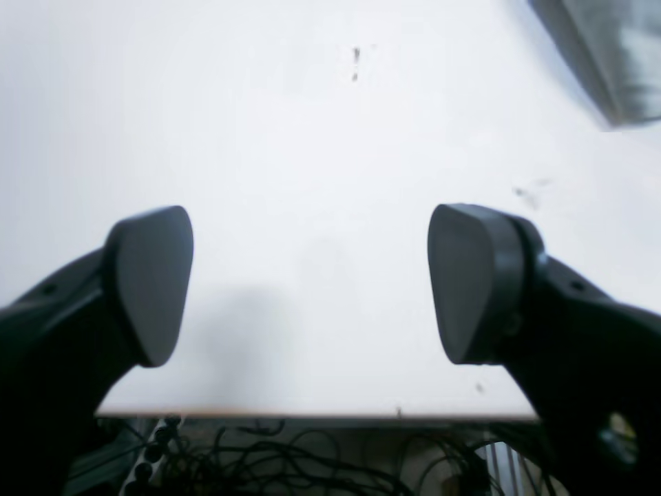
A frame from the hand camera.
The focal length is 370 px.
what depth is pixel (370, 25) at
=> 24.9 centimetres.
From where the camera is, is pixel (551, 78) the more distant one compared to pixel (626, 277)? Reply YES or NO.
=> YES.
At what distance from the camera does pixel (298, 122) appear?
=> 23.8 centimetres.
Compute the depth of pixel (410, 432) in camera coordinates.
=> 86.6 centimetres.
Say the depth of pixel (373, 224).
=> 21.2 centimetres.
i need the depth for pixel (264, 246)
=> 21.9 centimetres.
